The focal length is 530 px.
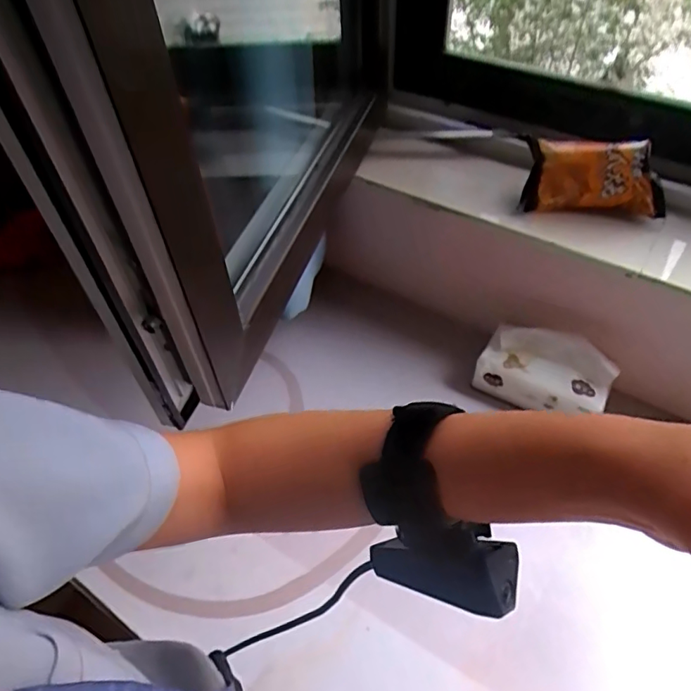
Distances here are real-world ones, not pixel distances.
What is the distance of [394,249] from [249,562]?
0.45 meters

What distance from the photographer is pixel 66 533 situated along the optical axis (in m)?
0.21

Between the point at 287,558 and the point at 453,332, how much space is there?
434 mm

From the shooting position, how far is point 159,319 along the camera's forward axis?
0.40m

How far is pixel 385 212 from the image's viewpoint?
70.9 centimetres

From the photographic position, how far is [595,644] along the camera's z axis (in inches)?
20.89

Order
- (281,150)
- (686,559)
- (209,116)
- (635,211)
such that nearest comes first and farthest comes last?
(686,559) → (635,211) → (209,116) → (281,150)

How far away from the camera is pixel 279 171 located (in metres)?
0.90

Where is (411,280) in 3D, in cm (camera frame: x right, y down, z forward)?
(9.8, -9.7, 79.6)

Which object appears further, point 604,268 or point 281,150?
point 281,150

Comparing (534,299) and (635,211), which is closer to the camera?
(635,211)

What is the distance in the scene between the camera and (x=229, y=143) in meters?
0.79

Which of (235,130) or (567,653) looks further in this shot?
(235,130)

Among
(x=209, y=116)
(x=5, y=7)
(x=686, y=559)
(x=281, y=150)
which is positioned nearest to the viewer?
(x=5, y=7)

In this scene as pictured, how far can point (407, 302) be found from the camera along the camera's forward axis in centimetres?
84.2

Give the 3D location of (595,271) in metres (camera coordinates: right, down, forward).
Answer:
(0.285, -0.084, 0.608)

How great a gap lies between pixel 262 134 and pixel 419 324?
1.235 ft

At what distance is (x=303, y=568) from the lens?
588mm

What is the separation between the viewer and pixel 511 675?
0.52 m

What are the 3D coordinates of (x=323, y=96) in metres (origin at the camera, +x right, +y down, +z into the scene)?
(-0.029, -0.330, 0.705)

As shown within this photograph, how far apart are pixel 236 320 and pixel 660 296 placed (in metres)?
0.64

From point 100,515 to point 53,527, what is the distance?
0.059 ft

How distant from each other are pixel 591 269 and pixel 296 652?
1.693 ft
